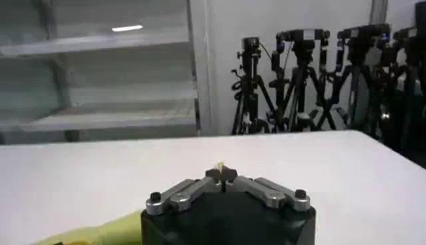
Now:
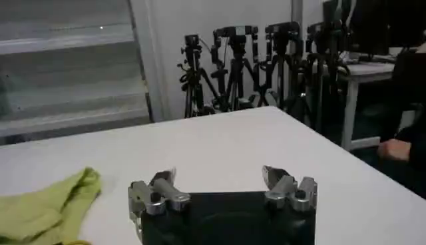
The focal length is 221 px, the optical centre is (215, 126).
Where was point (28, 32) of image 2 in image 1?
[94, 32]
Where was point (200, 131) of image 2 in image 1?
[258, 156]
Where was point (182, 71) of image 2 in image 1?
[235, 77]
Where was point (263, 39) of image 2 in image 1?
[334, 46]
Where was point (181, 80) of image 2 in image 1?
[233, 88]
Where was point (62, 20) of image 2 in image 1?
[124, 20]
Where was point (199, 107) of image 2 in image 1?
[251, 119]
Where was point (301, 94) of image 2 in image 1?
[383, 116]
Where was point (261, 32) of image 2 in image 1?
[332, 37]
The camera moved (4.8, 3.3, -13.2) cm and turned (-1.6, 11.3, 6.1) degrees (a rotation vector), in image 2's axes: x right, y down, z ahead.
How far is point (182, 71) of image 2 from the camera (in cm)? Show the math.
Match in image 1: (235, 77)
Lens distortion: small
Corrected for the turn = (235, 77) rotated by (1.6, -11.3, -6.1) degrees = (186, 71)
Shift in x = 186 - 182 = 4 px, too small to triangulate
Depth ≈ 161.7 cm
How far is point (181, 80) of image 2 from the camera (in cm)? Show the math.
Match in image 1: (233, 88)
Lens distortion: small
Corrected for the turn = (233, 88) rotated by (1.6, -11.3, -6.1) degrees = (185, 82)
Shift in x = 185 - 181 = 4 px, too small to triangulate
Depth ≈ 139.1 cm
